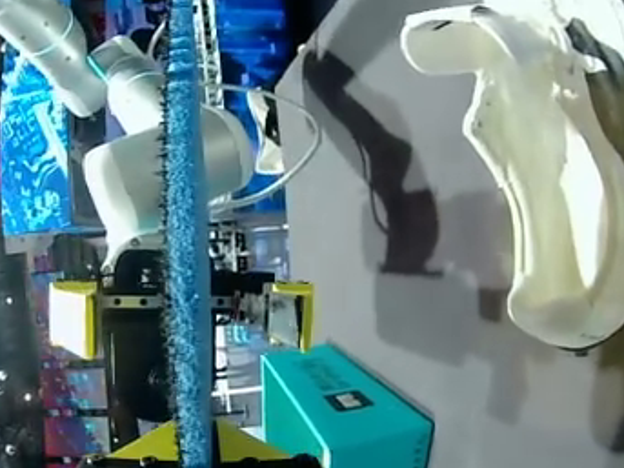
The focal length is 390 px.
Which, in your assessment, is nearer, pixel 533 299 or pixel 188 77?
pixel 188 77

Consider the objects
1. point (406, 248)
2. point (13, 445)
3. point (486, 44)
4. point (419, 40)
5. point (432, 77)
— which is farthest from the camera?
point (13, 445)

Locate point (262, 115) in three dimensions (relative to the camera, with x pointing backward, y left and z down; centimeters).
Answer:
(-183.7, 22.1, -58.7)

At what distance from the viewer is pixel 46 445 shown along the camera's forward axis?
516.5 centimetres

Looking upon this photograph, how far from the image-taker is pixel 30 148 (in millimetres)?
2032

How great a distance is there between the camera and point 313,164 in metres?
0.778

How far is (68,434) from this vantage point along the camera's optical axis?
17.449 ft

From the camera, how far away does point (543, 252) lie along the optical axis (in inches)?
7.50

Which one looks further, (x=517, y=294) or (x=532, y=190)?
(x=532, y=190)

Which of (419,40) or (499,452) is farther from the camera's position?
(499,452)

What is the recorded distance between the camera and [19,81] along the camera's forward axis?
197.0 cm

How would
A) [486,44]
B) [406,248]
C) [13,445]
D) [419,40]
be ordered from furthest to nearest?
1. [13,445]
2. [406,248]
3. [486,44]
4. [419,40]

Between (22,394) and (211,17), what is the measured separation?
261.67 inches

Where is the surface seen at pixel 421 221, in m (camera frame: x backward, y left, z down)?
(-0.453, -0.132, -0.017)

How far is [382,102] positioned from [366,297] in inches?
11.49

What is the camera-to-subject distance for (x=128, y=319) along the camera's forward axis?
0.656 ft

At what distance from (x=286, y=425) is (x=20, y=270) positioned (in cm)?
674.0

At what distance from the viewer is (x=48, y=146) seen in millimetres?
2071

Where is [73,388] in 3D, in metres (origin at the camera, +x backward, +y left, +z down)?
(-5.444, 4.129, 2.716)

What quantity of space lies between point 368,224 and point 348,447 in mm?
322

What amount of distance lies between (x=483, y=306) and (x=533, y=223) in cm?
17.4

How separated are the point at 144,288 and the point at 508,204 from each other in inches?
11.94

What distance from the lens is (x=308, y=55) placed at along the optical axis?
73.4 cm
